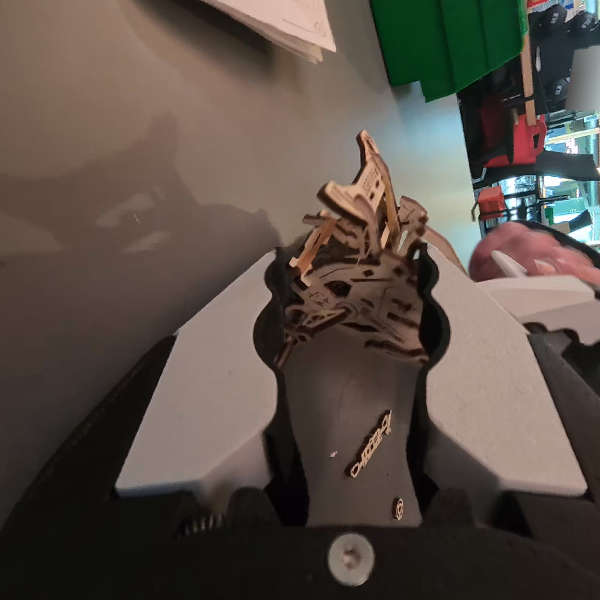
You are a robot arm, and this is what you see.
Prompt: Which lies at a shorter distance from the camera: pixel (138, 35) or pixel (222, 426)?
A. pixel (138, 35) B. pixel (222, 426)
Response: B

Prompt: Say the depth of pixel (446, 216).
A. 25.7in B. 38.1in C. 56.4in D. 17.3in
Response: D

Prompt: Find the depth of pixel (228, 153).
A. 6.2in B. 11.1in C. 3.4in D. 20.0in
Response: A

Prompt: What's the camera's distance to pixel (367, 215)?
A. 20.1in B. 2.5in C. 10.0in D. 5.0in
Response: D

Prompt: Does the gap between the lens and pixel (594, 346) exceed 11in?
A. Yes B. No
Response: B

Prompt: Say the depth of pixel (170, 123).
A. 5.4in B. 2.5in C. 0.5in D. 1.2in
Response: A

